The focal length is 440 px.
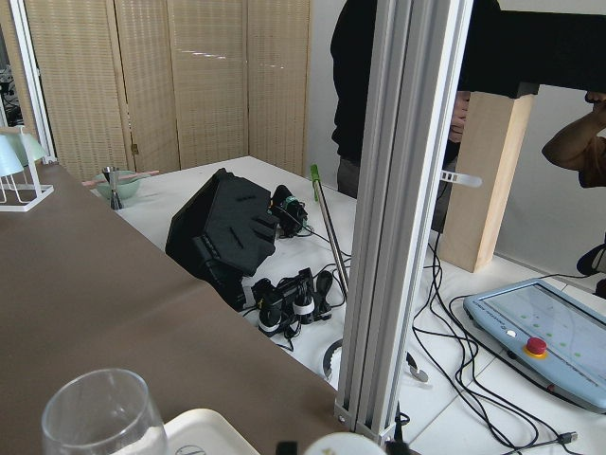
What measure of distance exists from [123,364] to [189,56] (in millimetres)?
1814

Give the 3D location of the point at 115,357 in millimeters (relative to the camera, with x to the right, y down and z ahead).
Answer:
(-253, 177, 588)

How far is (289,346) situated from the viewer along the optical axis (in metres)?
0.768

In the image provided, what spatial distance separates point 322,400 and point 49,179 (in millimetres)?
994

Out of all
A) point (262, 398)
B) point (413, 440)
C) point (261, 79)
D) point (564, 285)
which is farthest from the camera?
point (261, 79)

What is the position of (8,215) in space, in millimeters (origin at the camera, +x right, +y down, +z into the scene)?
(-649, -23, 960)

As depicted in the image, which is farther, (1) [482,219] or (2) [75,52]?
(2) [75,52]

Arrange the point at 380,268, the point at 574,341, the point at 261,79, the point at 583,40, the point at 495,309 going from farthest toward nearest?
the point at 261,79 > the point at 495,309 > the point at 574,341 > the point at 583,40 > the point at 380,268

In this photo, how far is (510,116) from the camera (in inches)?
33.49

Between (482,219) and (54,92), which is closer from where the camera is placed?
(482,219)

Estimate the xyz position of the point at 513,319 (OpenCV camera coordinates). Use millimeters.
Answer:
(387, 173, 809)

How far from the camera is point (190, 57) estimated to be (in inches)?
81.73

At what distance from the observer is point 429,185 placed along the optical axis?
1.141 ft

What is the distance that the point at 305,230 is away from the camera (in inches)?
45.86

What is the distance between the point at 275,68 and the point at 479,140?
1682 millimetres

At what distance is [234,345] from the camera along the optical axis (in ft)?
2.016

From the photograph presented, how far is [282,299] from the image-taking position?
0.719m

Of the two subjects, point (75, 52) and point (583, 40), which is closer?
point (583, 40)

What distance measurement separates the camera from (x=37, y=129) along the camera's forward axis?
1207 mm

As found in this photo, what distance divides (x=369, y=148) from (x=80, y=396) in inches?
11.12

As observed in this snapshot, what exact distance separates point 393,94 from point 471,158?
671 millimetres

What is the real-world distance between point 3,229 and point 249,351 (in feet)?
2.105

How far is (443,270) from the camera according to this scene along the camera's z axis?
3.339ft
